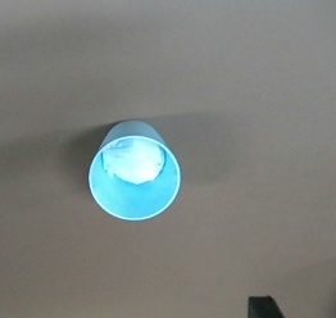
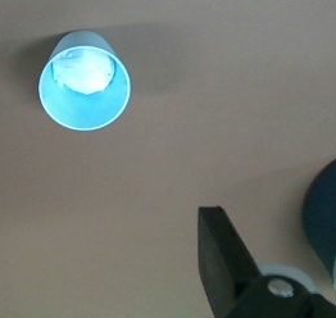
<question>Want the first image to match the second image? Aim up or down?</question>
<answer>down</answer>
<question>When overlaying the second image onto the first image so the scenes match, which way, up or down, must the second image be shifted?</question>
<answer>down</answer>
